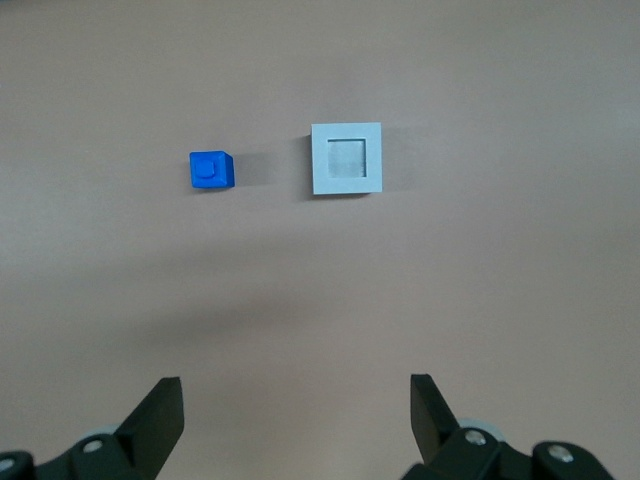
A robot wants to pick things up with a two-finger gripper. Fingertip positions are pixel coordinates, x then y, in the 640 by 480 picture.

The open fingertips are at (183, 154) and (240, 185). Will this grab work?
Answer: Yes

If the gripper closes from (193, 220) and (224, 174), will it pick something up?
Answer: No

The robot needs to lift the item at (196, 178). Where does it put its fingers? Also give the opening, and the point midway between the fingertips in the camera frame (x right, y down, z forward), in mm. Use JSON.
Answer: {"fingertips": [[187, 172], [237, 169]], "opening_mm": 67, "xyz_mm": [-152, -95, 522]}

